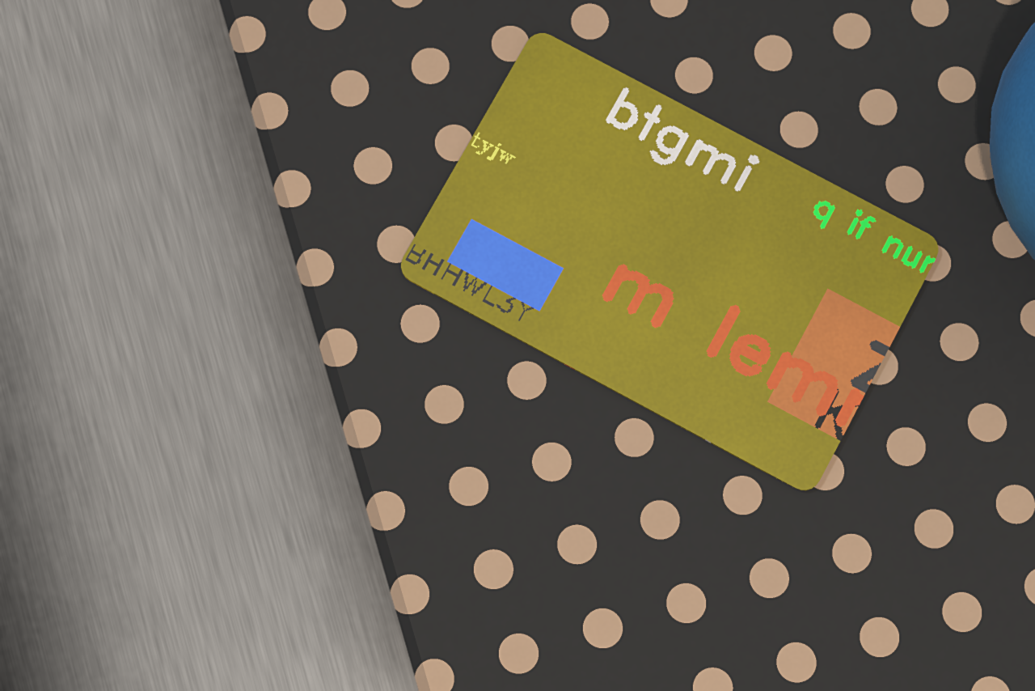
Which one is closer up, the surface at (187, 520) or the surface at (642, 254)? the surface at (642, 254)
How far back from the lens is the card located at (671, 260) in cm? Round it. 43 cm
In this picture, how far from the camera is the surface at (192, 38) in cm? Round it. 125 cm
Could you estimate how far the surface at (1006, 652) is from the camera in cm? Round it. 42 cm
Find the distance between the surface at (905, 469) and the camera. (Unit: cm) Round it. 43 cm
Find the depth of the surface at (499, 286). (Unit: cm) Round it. 43 cm
